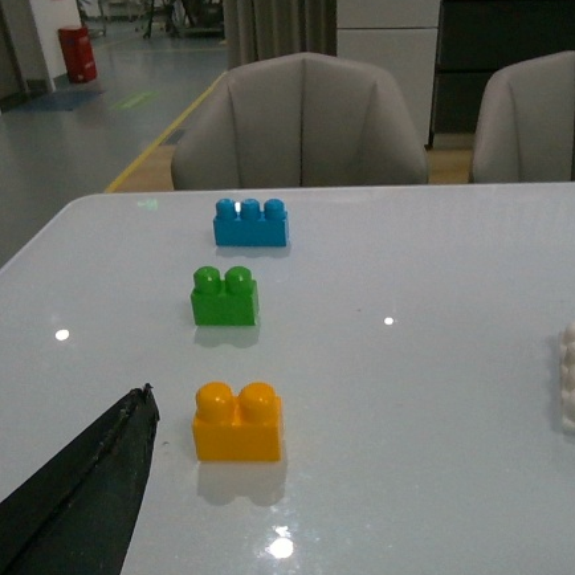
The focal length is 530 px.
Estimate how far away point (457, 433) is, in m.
0.417
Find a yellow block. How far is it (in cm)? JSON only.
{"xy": [235, 427], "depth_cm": 38.1}
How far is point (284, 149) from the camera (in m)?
1.058
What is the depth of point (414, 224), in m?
0.764
